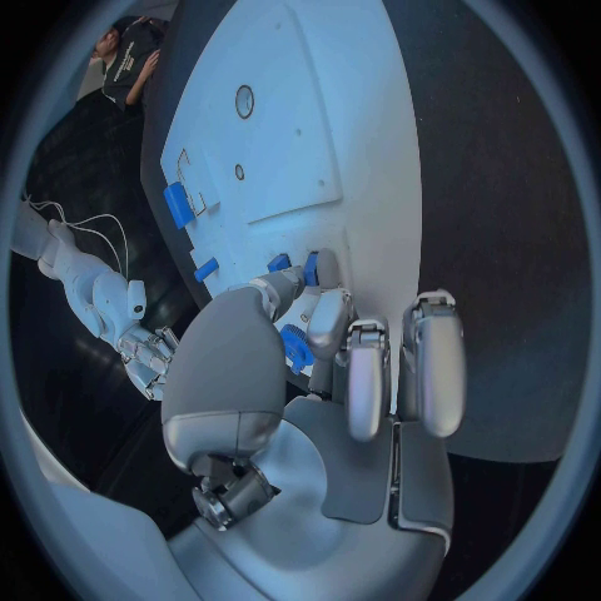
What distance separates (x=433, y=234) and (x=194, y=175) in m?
0.23

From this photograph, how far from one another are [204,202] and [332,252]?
0.16 meters

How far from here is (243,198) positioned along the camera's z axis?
146 mm

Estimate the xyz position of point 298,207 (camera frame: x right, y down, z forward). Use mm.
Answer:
(-3, -55, 118)

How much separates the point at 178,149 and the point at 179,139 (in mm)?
15

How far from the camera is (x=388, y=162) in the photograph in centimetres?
7.7

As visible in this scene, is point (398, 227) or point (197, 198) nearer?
point (398, 227)

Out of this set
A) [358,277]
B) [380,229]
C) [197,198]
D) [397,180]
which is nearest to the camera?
[397,180]

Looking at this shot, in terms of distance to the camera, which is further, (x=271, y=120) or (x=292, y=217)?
(x=292, y=217)

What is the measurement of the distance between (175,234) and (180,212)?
20.0 cm

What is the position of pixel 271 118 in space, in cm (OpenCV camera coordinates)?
(-2.2, -10.2, 9.1)

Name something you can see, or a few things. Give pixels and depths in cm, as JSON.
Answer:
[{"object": "small blue peg", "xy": [296, 347], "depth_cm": 21.8}]

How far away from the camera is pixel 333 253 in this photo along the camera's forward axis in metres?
0.12

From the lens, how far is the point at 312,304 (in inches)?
6.99

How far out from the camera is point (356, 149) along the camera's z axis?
82mm

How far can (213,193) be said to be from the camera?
6.65 inches

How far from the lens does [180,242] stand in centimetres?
35.3

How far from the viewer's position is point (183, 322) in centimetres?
105.6
